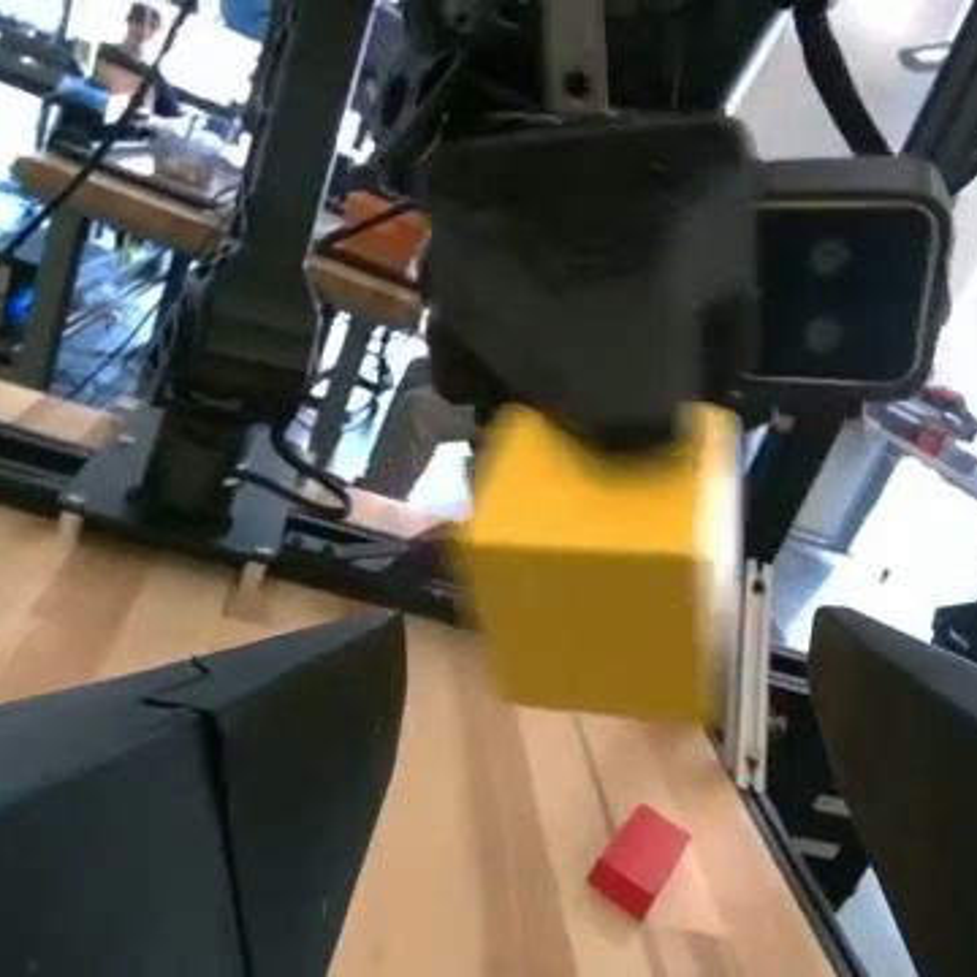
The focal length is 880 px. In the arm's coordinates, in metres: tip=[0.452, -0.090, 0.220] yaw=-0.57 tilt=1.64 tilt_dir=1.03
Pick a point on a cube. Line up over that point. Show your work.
Cube: at (595, 557)
Going straight down, the gripper lands at: (608, 650)
Offset right in the image ≈ -0.008 m
Offset up in the image ≈ -0.006 m (measured parallel to the ground, though from here the point appears above the landing spot)
Image right, in the arm's axes = (cos(yaw), sin(yaw)) = (cos(-0.57), sin(-0.57)) = (0.842, -0.540)
Image up, in the arm's axes = (-sin(yaw), cos(yaw)) = (0.540, 0.842)
Move = offset right · image right + offset up · image up = -0.008 · (0.842, -0.540) + (-0.006) · (0.540, 0.842) = (-0.010, -0.001) m
Goal = tip + move = (0.452, -0.090) + (-0.010, -0.001) = (0.442, -0.091) m
Distance to move = √((-0.010)² + (-0.001)²) = 0.010 m
Lined up before the move (within 0.02 m)? 0.010 < 0.02, so yes
